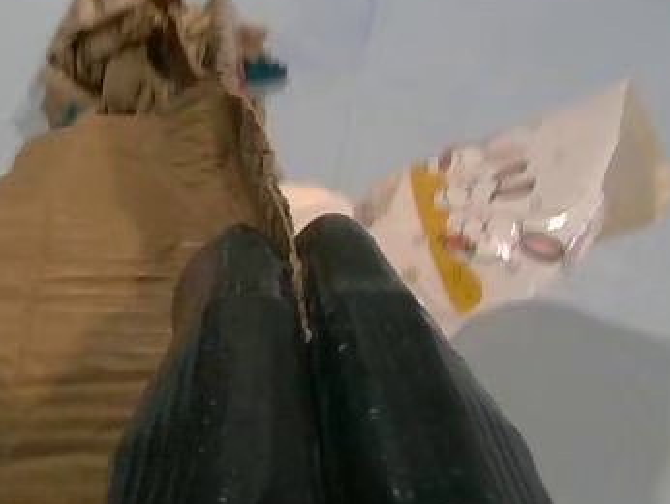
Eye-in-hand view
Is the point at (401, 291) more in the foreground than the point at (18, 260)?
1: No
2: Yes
2

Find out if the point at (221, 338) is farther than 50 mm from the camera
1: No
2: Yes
2

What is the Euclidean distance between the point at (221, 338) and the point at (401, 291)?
19 mm

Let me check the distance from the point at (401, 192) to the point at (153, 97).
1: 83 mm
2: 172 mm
1

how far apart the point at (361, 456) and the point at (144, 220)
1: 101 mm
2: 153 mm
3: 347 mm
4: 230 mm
1

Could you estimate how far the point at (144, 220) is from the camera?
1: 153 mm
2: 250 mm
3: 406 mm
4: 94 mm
1

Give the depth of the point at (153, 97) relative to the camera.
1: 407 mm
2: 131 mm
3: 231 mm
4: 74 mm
3

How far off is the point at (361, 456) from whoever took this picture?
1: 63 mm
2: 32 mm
1

